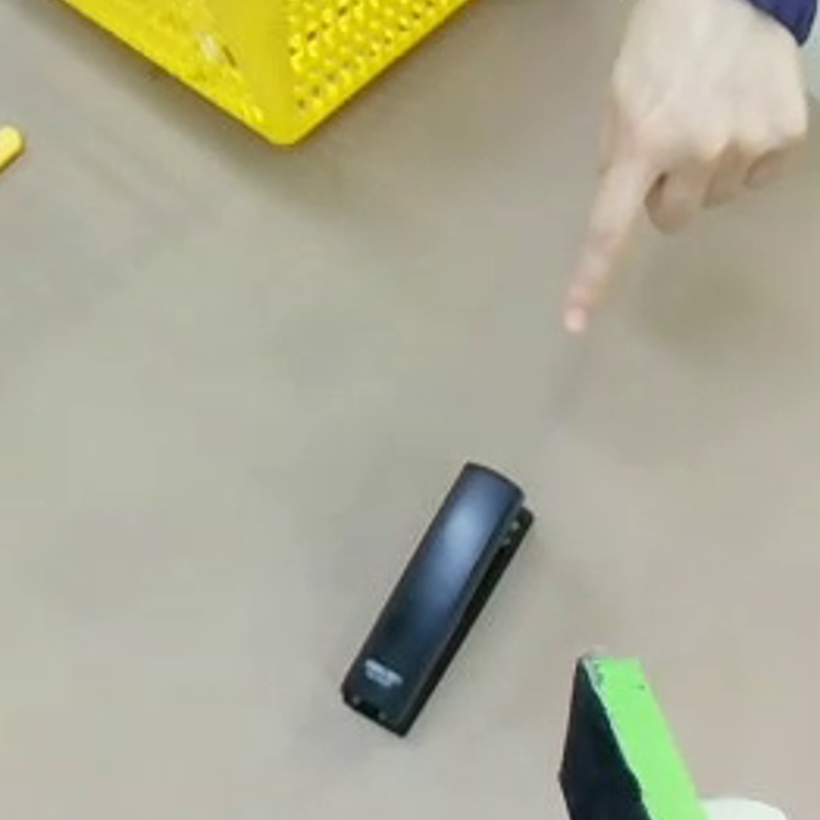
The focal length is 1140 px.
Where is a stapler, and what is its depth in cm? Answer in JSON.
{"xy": [439, 596], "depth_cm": 45.9}
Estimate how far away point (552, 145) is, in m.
0.618
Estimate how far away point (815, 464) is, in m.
0.495
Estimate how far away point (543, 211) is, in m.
0.598
